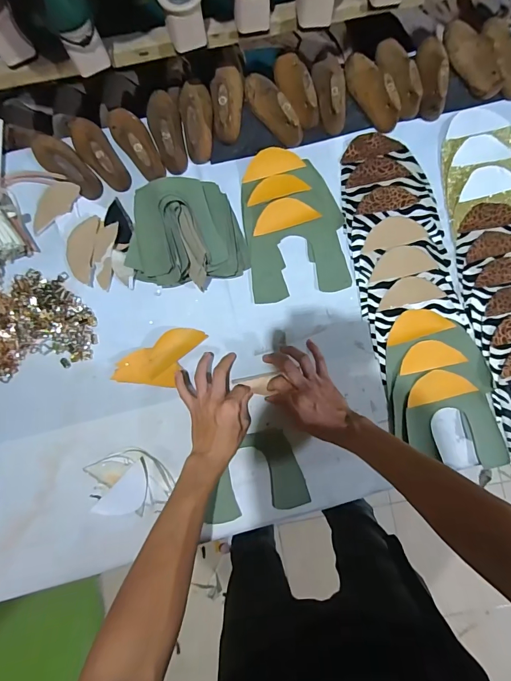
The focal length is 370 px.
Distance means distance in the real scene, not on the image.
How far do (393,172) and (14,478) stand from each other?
0.777 m

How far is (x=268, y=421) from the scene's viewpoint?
576mm

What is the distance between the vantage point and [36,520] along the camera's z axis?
1.872 ft

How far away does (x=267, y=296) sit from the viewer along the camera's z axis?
0.593 m

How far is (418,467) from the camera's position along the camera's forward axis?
0.427 meters

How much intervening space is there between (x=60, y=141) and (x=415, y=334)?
655 mm

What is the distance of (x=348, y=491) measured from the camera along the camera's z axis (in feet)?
1.882

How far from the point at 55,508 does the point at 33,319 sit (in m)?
0.295

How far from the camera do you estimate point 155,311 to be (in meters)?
0.598

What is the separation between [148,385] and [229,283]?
206 millimetres

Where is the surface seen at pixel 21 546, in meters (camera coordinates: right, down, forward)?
(-0.364, 0.322, 0.575)

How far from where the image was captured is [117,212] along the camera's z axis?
1.972ft

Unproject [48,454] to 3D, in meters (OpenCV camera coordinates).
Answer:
(-0.321, 0.177, 0.573)

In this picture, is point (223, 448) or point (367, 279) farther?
point (367, 279)

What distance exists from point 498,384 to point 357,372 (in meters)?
0.219

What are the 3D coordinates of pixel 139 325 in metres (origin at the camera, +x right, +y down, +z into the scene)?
(-0.188, -0.024, 0.597)

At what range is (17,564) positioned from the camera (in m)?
0.574

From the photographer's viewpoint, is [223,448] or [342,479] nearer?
[223,448]

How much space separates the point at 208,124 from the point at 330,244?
27.8 centimetres

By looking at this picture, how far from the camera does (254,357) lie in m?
0.588
